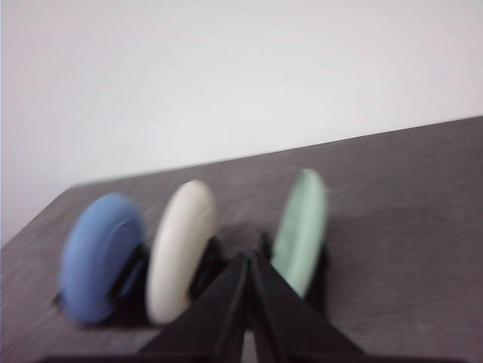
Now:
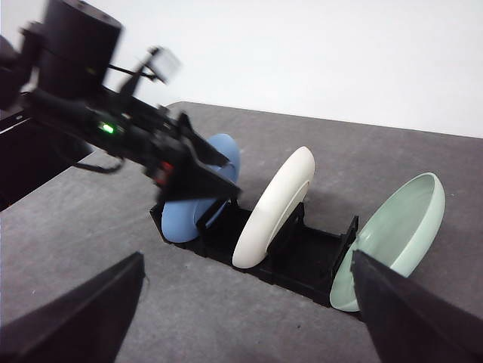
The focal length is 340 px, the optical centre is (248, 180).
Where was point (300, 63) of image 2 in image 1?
[182, 116]
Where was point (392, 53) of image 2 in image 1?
[255, 88]
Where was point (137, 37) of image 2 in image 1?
[11, 133]
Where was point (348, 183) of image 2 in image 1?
[254, 209]
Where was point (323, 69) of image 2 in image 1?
[204, 116]
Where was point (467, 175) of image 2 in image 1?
[348, 171]
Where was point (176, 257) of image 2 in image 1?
[98, 342]
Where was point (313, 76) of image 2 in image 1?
[197, 124]
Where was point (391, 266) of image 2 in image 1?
[292, 257]
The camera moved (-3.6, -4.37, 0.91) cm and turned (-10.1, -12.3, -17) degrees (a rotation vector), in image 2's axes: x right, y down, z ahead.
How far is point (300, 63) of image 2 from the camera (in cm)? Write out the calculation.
In image 1: (182, 116)
Lens distortion: small
Corrected for the turn = (182, 116) rotated by (10.1, 12.3, 17) degrees = (285, 46)
Disparity in y = 46 − 63 = -17 px
Pixels from centre = 46 − 180 = -134 px
Depth = (focal length × move down − pixels from centre × move ahead) / disparity = (340 × (-4.37) − (-134) × 0.91) / (-17) = (-1485.8 − (-121.94)) / (-17) = -1363.86 / (-17) = 80.2 cm
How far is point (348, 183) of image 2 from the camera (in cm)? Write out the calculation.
In image 1: (254, 209)
Lens distortion: small
Corrected for the turn = (254, 209) rotated by (10.1, 12.3, 17) degrees = (327, 161)
Disparity in y = 161 − 183 = -22 px
Pixels from centre = 161 − 180 = -19 px
Depth = (focal length × move down − pixels from centre × move ahead) / disparity = (340 × (-4.37) − (-19) × 0.91) / (-22) = (-1485.8 − (-17.29)) / (-22) = -1468.51 / (-22) = 66.8 cm
